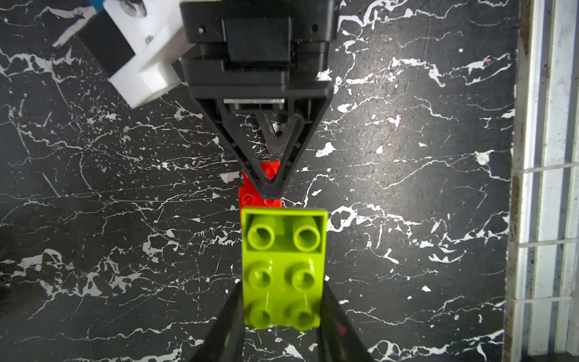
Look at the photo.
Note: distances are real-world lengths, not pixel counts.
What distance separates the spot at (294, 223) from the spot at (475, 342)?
approx. 12.2 in
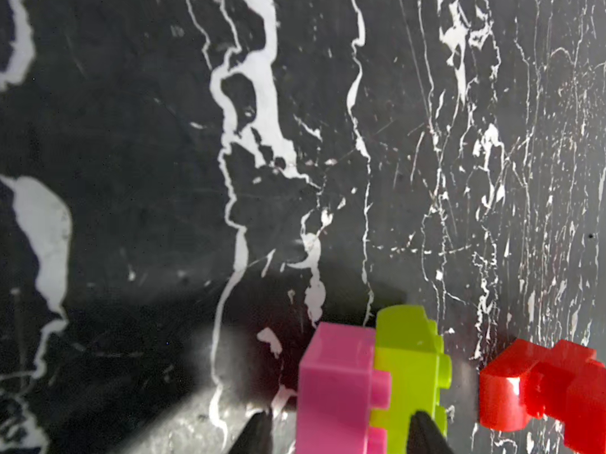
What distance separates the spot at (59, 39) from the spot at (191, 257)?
approx. 2.0 in
